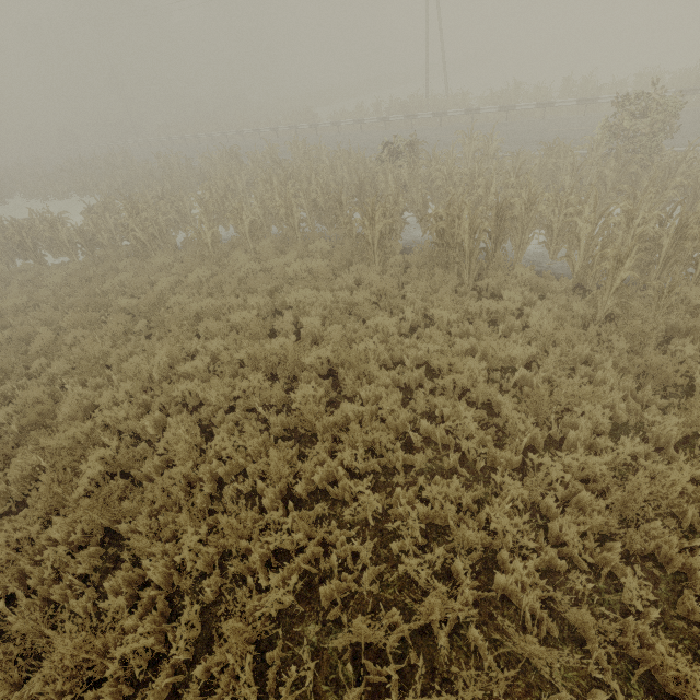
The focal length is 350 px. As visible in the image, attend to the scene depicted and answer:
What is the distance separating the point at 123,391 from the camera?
671 cm

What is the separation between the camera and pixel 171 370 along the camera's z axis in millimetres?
7316

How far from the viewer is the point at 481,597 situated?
3.82 meters

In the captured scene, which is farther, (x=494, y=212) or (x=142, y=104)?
(x=142, y=104)

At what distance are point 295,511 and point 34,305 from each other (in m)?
12.0

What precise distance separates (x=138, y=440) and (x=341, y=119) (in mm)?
29271

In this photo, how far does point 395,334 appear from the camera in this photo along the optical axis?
282 inches

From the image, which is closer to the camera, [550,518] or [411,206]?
[550,518]

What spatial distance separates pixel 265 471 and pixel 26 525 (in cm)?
349

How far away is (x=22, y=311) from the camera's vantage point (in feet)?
35.1

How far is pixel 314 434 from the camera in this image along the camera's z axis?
5.84 meters

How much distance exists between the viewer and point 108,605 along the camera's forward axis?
4324mm

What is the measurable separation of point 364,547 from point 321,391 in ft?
8.03

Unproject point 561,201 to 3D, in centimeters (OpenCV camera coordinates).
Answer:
(479, -335, 791)

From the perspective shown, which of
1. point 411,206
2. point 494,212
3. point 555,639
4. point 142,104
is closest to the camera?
point 555,639

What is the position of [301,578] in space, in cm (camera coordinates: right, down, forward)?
(-59, 276, 424)

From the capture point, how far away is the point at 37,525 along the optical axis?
4.78 m

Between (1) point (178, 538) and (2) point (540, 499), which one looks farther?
(1) point (178, 538)

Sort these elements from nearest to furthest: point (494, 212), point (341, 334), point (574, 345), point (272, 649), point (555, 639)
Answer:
1. point (555, 639)
2. point (272, 649)
3. point (574, 345)
4. point (341, 334)
5. point (494, 212)
